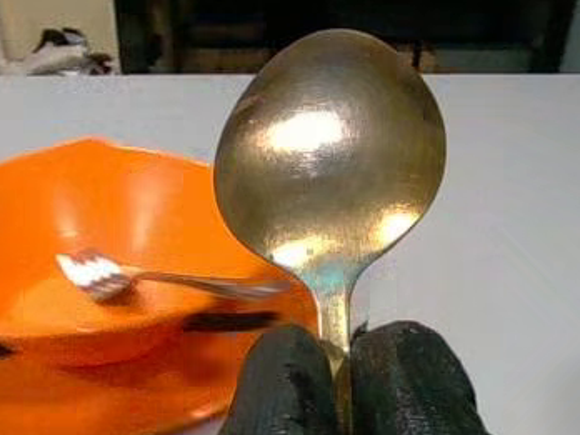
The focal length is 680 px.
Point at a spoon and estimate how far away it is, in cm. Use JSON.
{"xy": [332, 140], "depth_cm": 12.0}
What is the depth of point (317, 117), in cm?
12.2
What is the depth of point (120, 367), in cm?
30.6
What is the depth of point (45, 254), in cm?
35.9
